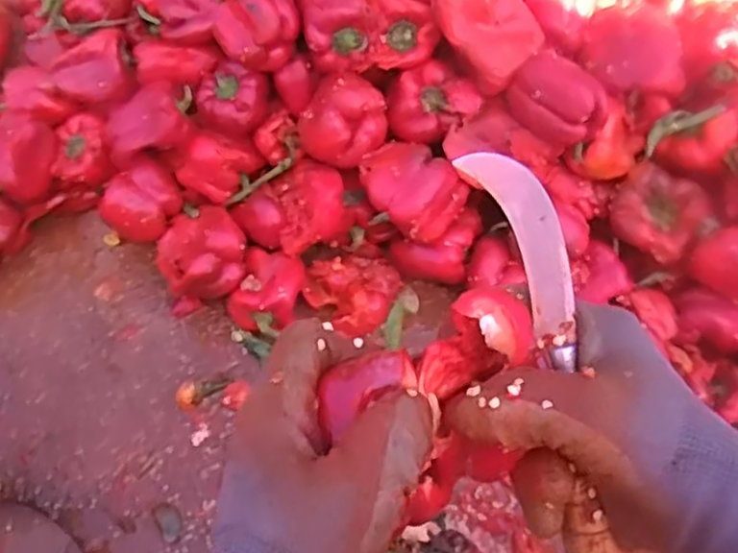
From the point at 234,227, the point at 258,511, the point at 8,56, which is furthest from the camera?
the point at 8,56

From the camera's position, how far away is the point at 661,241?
29.23 inches

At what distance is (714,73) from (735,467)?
59.4 centimetres

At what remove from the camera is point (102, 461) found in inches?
30.21

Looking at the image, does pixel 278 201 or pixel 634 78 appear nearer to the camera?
pixel 634 78

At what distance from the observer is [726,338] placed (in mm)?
755

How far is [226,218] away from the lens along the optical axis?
811 millimetres

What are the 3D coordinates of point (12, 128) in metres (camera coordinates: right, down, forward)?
(-0.386, -0.161, 0.786)

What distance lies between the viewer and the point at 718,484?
0.852 ft

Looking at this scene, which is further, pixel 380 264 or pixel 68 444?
pixel 380 264

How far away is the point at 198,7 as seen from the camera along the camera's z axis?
0.77 metres

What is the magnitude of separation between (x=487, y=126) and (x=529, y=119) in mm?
52

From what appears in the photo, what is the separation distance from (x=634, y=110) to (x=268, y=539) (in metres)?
0.66

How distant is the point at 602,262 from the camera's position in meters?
0.78

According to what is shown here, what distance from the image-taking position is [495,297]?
0.975 feet

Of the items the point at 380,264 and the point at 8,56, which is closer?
the point at 380,264

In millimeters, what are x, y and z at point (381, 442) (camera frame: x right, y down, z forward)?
(4, 60, 263)

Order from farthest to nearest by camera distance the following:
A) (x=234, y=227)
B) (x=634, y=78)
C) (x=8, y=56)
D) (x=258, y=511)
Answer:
(x=8, y=56), (x=234, y=227), (x=634, y=78), (x=258, y=511)

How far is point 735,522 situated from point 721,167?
0.56m

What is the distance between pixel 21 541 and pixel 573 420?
0.55 metres

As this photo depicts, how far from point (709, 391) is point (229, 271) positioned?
532mm

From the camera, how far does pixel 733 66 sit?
72.9cm

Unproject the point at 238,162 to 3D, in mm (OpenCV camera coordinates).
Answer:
(-145, -126, 806)
